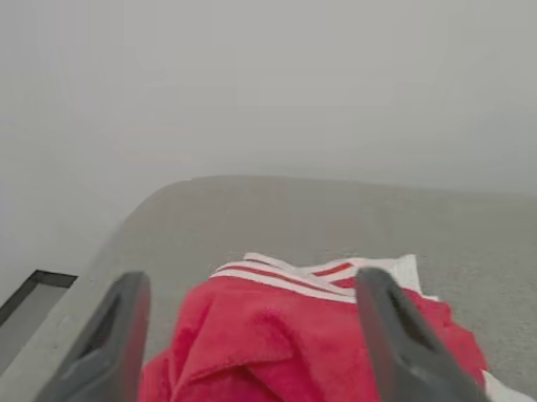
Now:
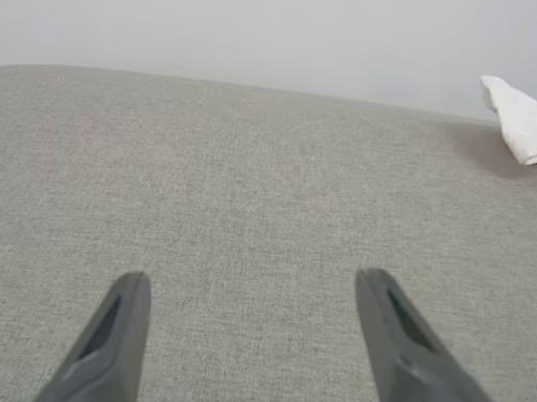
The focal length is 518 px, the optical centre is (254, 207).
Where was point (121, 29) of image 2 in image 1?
[323, 121]
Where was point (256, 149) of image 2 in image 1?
[510, 272]
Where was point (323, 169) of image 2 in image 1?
out of view
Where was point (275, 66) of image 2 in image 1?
[475, 152]
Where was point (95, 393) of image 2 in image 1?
on the gripper
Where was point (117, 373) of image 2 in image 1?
on the gripper
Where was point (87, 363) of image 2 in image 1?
on the gripper
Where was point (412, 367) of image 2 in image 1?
on the gripper
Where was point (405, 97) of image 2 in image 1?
out of view
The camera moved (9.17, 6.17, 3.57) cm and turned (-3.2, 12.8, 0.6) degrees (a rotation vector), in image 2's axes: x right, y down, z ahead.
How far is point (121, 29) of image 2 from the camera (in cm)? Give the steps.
In image 1: (323, 121)
Lens distortion: small
Without the rotation = (323, 121) rotated by (3.2, -12.8, -0.6) degrees = (206, 91)
Disparity in x = 206 - 121 = 85 px
Pixels from centre = 206 - 254 = -48 px
Depth = (focal length * move right - pixels from centre * move ahead) / disparity = (518 * 9.17 - (-48) * 3.57) / 85 = (4750.06 - (-171.36)) / 85 = 4921.42 / 85 = 57.9 cm
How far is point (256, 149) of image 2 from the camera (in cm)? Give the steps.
In image 1: (510, 272)
Lens distortion: small
Without the rotation = (510, 272) rotated by (3.2, -12.8, -0.6) degrees = (378, 237)
Disparity in x = 378 - 256 = 122 px
Pixels from centre = 378 - 254 = 124 px
Depth = (focal length * move right - pixels from centre * move ahead) / disparity = (518 * 9.17 - 124 * 3.57) / 122 = (4750.06 - 442.68) / 122 = 4307.38 / 122 = 35.3 cm
